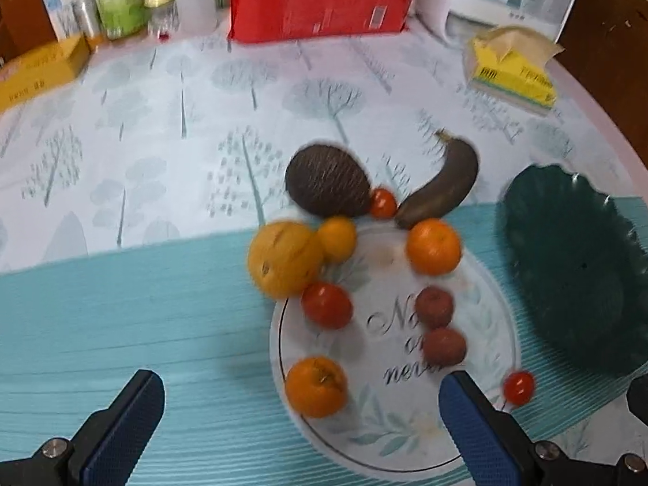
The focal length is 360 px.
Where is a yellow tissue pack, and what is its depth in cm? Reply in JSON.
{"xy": [506, 59], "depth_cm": 36.0}
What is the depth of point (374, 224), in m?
0.30
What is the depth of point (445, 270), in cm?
25.7
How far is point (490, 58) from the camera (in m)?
0.37
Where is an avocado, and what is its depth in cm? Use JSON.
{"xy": [326, 181], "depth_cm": 25.1}
